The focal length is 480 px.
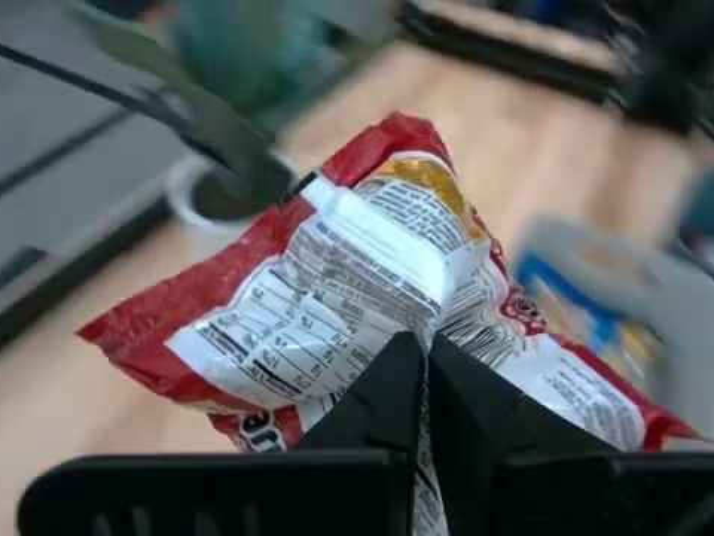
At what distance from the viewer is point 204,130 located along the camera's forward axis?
0.885 ft

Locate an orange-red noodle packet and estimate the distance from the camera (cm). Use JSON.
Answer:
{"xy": [357, 283], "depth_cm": 11.7}

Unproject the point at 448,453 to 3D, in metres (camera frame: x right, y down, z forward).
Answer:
(0.016, 0.032, 0.082)

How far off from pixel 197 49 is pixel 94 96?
2.203 meters

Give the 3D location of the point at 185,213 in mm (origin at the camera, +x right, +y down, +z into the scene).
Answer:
(-120, -38, 341)

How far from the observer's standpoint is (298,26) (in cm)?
30.0

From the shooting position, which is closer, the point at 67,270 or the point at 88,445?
the point at 88,445

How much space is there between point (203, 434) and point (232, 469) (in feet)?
1.077

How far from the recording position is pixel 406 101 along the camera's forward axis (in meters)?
0.598

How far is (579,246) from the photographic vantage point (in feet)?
1.134

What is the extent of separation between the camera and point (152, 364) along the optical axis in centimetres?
11.4

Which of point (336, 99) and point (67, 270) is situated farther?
point (336, 99)

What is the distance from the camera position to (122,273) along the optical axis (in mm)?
409

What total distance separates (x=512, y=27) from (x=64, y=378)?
74.9 cm

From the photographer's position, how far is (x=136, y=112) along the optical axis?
2.068m

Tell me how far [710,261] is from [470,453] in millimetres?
421

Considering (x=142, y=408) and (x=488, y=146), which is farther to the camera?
(x=488, y=146)

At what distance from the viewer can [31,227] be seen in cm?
154.9
